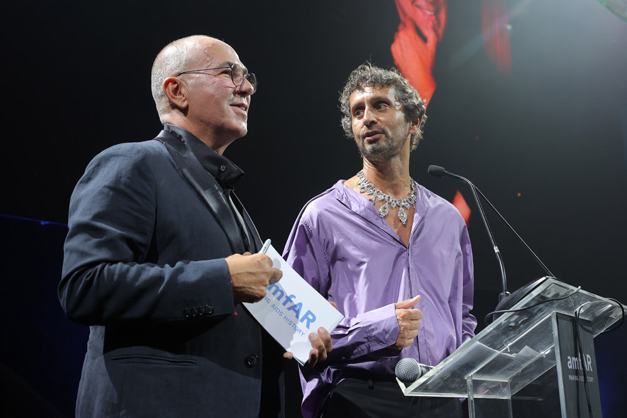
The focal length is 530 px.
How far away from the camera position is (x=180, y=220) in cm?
127

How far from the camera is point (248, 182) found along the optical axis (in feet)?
10.7

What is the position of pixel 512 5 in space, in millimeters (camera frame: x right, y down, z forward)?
(1452, -1481, 3877)

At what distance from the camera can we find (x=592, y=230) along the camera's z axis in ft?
11.7

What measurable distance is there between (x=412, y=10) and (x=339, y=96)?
35.6 inches

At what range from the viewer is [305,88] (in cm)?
334

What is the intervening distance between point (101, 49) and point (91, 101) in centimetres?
27

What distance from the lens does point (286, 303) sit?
4.44 feet

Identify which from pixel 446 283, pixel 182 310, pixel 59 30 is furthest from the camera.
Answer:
pixel 59 30

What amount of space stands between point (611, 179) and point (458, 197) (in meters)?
1.02

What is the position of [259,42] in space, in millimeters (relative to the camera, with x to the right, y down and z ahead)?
(-323, -990, 3168)

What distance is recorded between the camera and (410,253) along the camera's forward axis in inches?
81.4

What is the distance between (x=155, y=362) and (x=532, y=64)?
140 inches

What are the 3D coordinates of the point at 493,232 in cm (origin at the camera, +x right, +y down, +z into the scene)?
(126, 17, 372)

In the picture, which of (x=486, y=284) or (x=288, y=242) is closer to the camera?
(x=288, y=242)

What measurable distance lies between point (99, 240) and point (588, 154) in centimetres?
346

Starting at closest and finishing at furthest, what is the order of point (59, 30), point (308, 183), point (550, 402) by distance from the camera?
point (550, 402) → point (59, 30) → point (308, 183)

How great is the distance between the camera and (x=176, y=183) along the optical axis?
1340 mm

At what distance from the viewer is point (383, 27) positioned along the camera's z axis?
3.55 metres

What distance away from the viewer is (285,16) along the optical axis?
3.23 meters

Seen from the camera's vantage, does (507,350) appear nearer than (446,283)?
Yes

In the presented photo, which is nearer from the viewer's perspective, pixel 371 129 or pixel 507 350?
pixel 507 350

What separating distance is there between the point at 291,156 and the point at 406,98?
1074 millimetres
